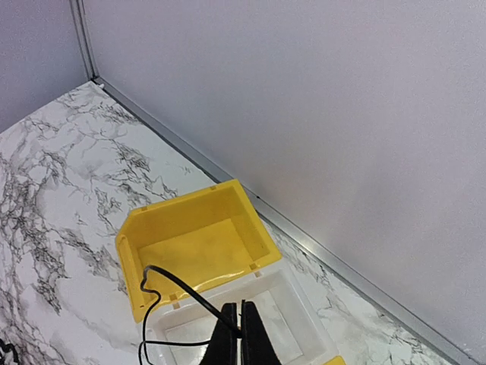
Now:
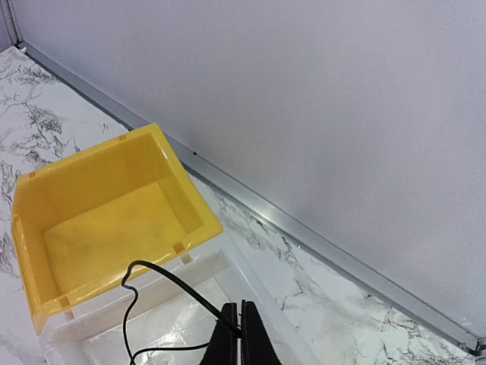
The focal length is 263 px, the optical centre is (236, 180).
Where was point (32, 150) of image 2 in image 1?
[124, 183]
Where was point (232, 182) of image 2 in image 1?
[286, 222]
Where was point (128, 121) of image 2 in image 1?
[205, 167]
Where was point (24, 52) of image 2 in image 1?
[102, 89]
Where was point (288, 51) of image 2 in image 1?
[331, 139]
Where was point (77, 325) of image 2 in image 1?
[178, 313]
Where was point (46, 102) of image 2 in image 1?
[132, 141]
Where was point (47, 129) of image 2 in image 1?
[136, 166]
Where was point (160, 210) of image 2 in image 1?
[232, 239]
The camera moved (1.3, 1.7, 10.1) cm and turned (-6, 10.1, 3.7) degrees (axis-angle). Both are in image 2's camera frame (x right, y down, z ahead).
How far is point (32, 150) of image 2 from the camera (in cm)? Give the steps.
In image 1: (124, 183)
Lens distortion: too large to triangulate
Depth by eye: about 27.8 cm
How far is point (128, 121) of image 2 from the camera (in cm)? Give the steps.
In image 1: (205, 167)
Lens distortion: too large to triangulate
Depth by eye: about 33.6 cm
